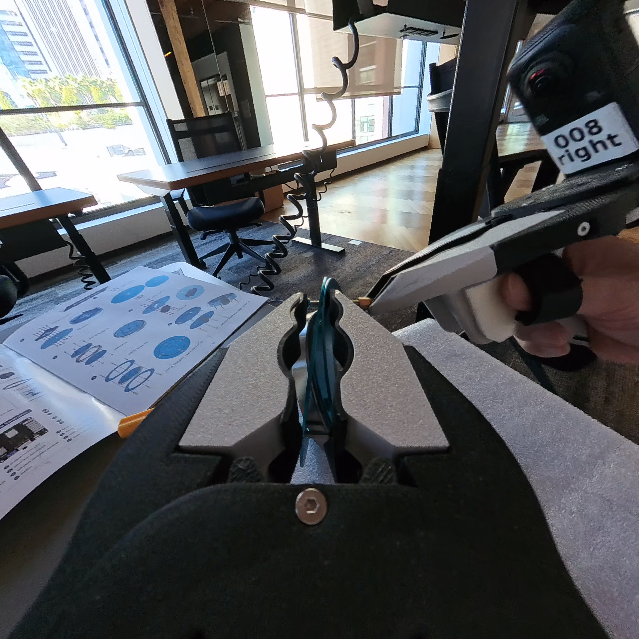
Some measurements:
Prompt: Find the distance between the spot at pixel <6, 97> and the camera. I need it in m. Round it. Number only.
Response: 2.1

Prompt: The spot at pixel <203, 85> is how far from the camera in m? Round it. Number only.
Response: 2.5

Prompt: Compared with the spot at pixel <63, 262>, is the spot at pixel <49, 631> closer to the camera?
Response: yes

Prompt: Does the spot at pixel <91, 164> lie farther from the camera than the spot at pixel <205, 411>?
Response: yes

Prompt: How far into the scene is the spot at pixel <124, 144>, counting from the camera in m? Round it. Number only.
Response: 2.7

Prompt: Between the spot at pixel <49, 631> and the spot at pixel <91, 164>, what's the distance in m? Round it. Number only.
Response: 3.6

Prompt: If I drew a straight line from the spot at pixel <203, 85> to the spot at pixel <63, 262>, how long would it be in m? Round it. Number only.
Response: 2.1

